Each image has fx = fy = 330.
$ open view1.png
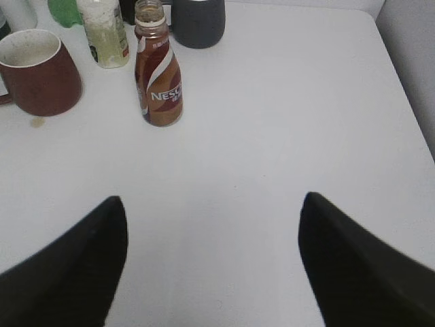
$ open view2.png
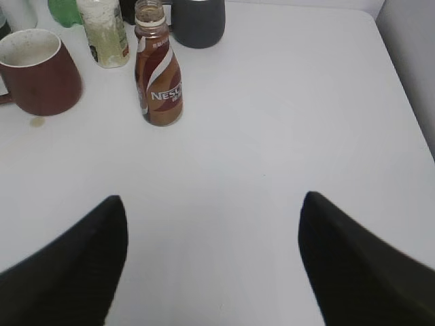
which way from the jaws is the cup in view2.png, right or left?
left
